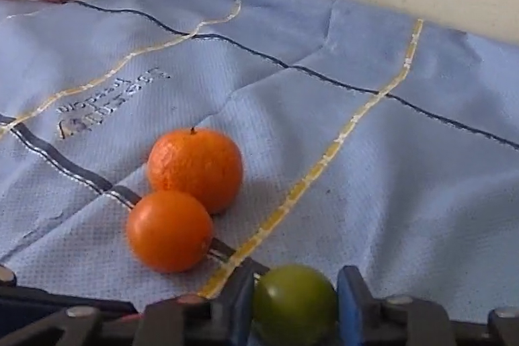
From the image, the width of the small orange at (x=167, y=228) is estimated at 1.2 in.
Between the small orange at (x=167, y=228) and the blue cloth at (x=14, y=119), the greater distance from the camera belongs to the blue cloth.
